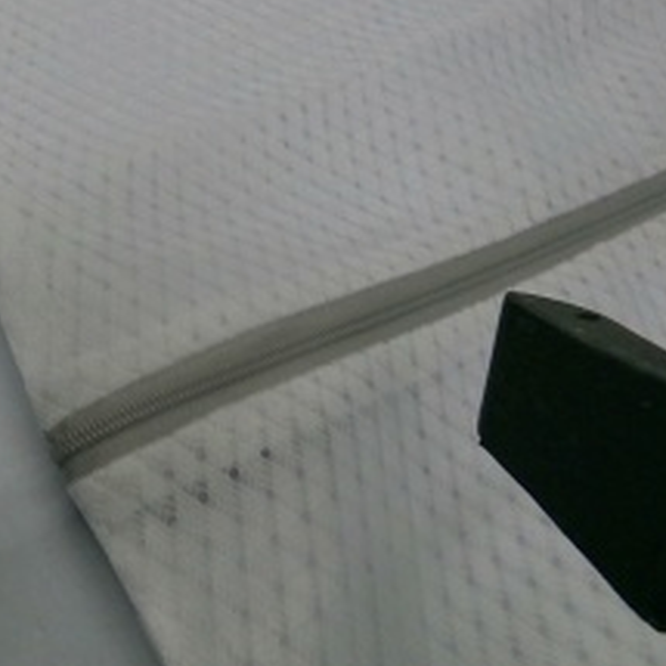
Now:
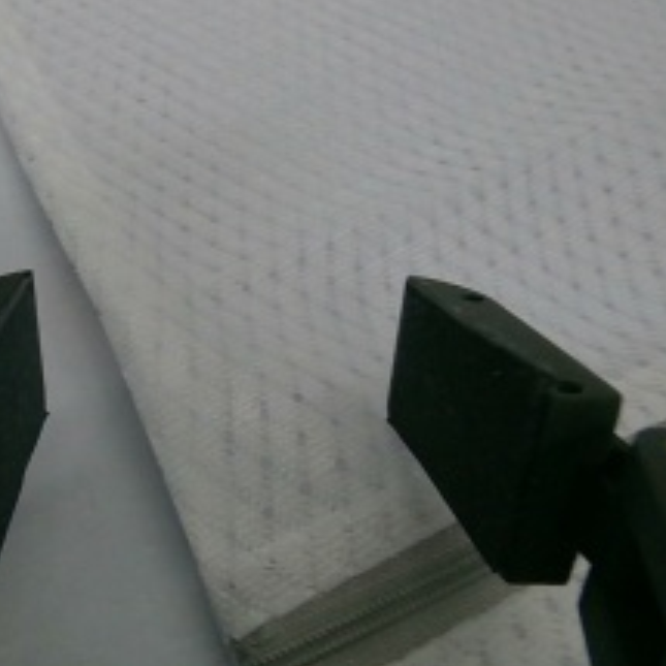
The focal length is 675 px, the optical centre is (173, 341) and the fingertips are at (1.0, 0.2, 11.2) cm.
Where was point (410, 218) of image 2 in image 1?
[223, 135]
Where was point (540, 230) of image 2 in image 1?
[331, 143]
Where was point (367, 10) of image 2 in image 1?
out of view
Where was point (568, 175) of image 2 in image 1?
[357, 100]
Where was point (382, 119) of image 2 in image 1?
[213, 63]
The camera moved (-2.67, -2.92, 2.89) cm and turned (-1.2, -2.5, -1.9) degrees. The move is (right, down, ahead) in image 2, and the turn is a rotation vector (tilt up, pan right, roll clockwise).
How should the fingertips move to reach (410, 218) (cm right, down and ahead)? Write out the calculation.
Match in image 1: (223, 135)
Lens distortion: small
Corrected for the turn = (223, 135) rotated by (1.2, 2.5, 1.9) degrees = (260, 121)
Parallax in x = 260 − 410 = -150 px
Pixels from centre = 260 − 173 = 87 px
Depth = (focal length × move right − pixels from centre × move ahead) ÷ parallax = (675 × (-2.67) − 87 × 2.89) ÷ (-150) = (-1802.25 − 251.43) ÷ (-150) = -2053.68 ÷ (-150) = 13.7 cm
Right of the camera = (x − centre x) × depth ÷ focal length = (410 − 173) × 13.7 ÷ 675 = 4.8 cm
Down from the camera = (y − centre y) × depth ÷ focal length = (218 − 341) × 13.7 ÷ 675 = -2.5 cm
Offset = (right, down, depth) − fingertips = (4.8, -2.5, 13.7) − (1.0, 0.2, 11.2) = (3.8, -2.7, 2.5) cm
Would the fingertips close on that exact spot? no
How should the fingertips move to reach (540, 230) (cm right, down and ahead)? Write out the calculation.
Match in image 1: (331, 143)
Lens distortion: small
Corrected for the turn = (331, 143) rotated by (1.2, 2.5, 1.9) degrees = (370, 131)
Parallax in x = 370 − 540 = -170 px
Pixels from centre = 370 − 173 = 197 px
Depth = (focal length × move right − pixels from centre × move ahead) ÷ parallax = (675 × (-2.67) − 197 × 2.89) ÷ (-170) = (-1802.25 − 569.33) ÷ (-170) = -2371.58 ÷ (-170) = 14.0 cm
Right of the camera = (x − centre x) × depth ÷ focal length = (540 − 173) × 14.0 ÷ 675 = 7.6 cm
Down from the camera = (y − centre y) × depth ÷ focal length = (230 − 341) × 14.0 ÷ 675 = -2.3 cm
Offset = (right, down, depth) − fingertips = (7.6, -2.3, 14.0) − (1.0, 0.2, 11.2) = (6.6, -2.5, 2.8) cm
Would the fingertips close on that exact spot? no
